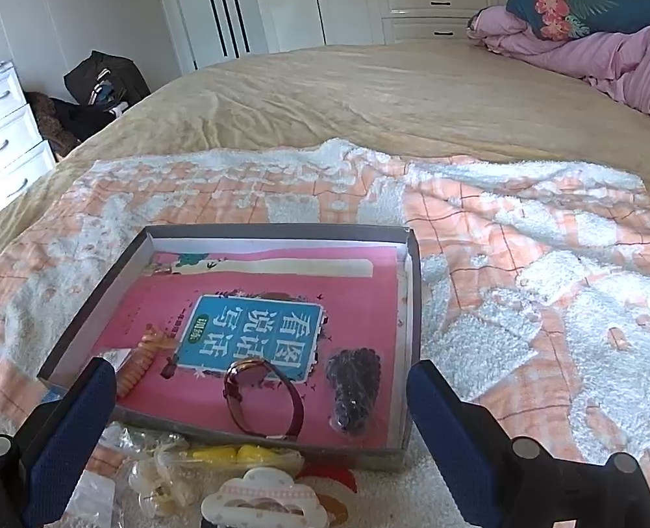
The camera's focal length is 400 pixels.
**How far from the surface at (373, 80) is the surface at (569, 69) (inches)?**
approx 26.9 in

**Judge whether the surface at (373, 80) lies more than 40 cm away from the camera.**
Yes

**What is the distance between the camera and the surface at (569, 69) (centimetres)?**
Roughly 100.1 cm.

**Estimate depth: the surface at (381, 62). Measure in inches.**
46.6 in, roughly.

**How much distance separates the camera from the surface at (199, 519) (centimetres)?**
Close to 21.8 cm.

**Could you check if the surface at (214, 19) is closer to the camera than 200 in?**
Yes

